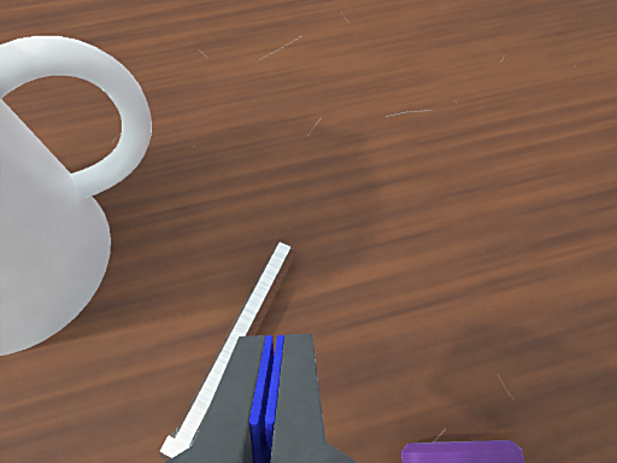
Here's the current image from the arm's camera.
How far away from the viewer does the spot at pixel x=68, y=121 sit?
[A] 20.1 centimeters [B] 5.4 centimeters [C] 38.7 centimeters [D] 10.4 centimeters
A
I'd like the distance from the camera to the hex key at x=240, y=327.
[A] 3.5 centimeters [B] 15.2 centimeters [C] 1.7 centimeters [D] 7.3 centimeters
B
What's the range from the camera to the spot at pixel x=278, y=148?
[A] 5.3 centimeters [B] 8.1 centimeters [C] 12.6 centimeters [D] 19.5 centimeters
D
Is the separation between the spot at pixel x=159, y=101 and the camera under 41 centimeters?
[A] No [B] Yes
B
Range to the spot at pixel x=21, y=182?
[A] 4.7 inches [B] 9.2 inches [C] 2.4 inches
A
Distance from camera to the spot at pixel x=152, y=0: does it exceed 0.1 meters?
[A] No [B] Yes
B
